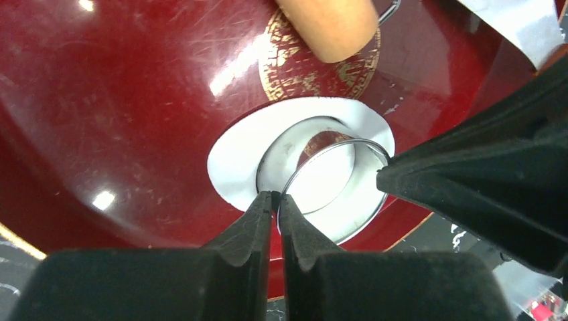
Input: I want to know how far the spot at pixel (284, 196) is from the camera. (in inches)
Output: about 5.2 inches
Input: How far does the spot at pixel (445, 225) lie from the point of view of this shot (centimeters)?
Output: about 30.0 centimeters
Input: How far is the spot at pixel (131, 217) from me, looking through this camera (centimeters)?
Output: about 14.6 centimeters
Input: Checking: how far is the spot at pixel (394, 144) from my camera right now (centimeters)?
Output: about 19.1 centimeters
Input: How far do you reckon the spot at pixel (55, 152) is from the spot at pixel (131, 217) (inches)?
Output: about 1.8 inches
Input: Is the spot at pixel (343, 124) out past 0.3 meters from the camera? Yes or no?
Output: no
